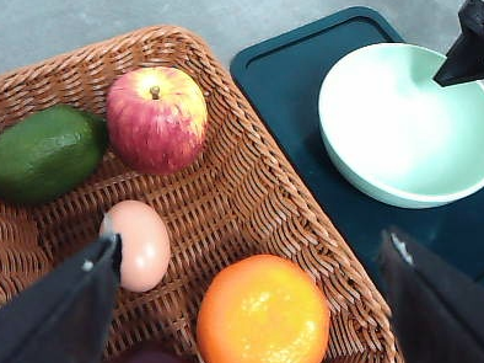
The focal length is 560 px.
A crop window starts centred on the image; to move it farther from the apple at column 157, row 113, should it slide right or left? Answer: right
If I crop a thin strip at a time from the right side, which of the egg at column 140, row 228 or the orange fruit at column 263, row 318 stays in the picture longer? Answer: the egg
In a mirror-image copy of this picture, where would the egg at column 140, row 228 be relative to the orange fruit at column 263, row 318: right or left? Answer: right
